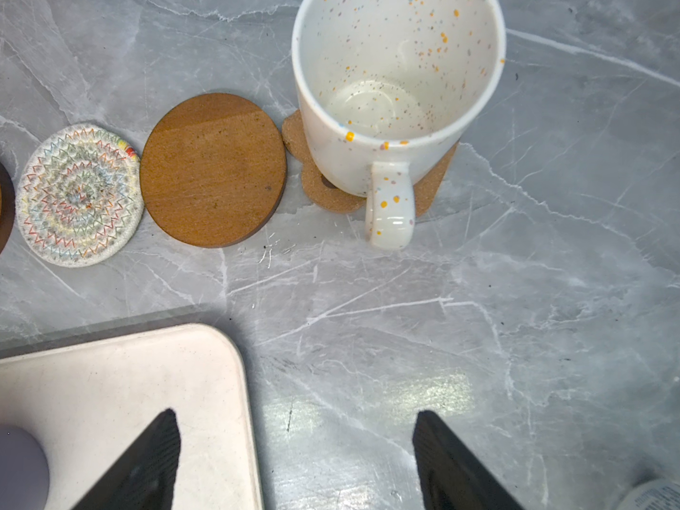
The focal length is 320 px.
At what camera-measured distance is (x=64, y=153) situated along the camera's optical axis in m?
0.23

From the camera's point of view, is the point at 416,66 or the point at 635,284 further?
the point at 635,284

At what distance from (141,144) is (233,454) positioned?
0.23 meters

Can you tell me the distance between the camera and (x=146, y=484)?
0.07 meters

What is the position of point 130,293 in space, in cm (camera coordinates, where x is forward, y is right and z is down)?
(22.3, -15.6, 2.7)

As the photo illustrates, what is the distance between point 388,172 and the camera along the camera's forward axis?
0.476 feet

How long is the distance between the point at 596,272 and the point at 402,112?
0.16 m

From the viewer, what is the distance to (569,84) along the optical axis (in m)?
0.25

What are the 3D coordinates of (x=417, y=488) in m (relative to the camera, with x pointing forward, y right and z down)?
(0.217, 0.047, 0.139)

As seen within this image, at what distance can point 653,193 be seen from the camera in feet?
0.79

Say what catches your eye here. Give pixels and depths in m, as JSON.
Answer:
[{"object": "paw coaster", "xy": [329, 194], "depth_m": 0.228}, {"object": "speckled mug", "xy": [397, 66], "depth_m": 0.211}]

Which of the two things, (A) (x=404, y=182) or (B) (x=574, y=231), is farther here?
(B) (x=574, y=231)

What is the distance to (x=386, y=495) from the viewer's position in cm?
21.6

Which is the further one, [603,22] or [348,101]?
[603,22]

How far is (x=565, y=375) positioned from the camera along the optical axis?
227mm

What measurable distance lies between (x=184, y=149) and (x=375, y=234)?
16.8 centimetres

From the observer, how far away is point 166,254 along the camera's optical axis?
0.745ft

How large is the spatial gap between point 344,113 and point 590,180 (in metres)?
0.17
